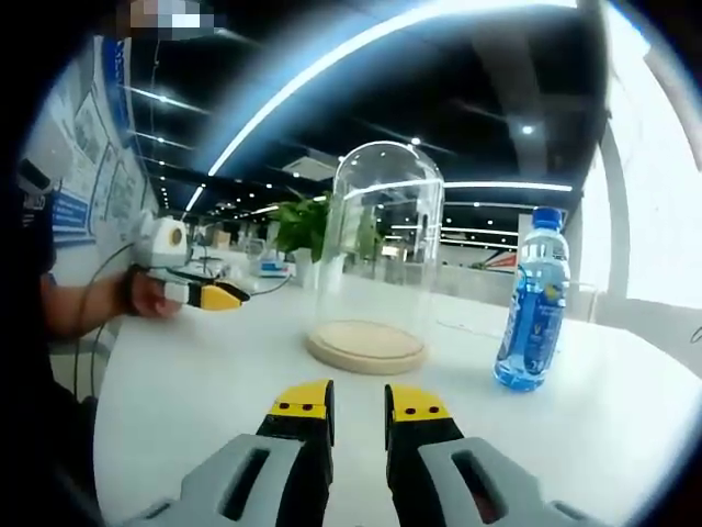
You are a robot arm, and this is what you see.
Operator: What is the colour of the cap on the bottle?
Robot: The cap on the bottle is blue.
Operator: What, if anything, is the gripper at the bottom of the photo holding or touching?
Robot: The gripper is open and is not holding or touching anything.
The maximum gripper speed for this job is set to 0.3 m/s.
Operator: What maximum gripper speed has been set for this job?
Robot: 0.3 m/s
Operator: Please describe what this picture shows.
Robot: The picture shows an open gripper with yellow-tipped jaws facing a white table that bears a clear glass dome on a round wooden base and a plastic bottle, with a person's arm at the left and a large room with a dark ceiling and strip lights behind.
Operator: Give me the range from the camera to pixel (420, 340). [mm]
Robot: approx. 293 mm
